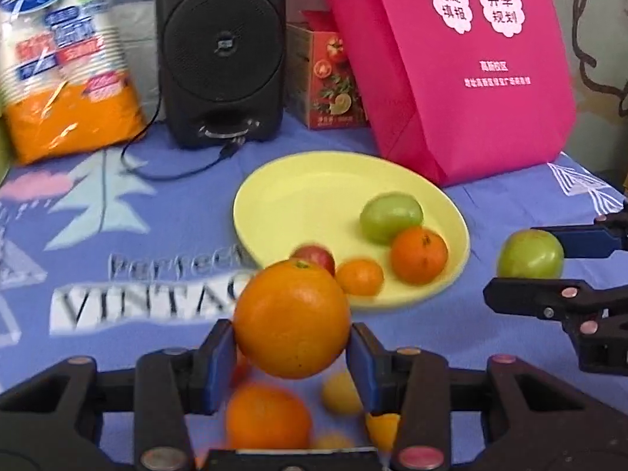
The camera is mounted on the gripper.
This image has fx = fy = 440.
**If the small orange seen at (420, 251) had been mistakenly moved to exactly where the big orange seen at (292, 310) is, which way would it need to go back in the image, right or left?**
right

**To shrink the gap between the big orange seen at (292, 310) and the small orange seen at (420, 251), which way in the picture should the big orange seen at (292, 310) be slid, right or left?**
right

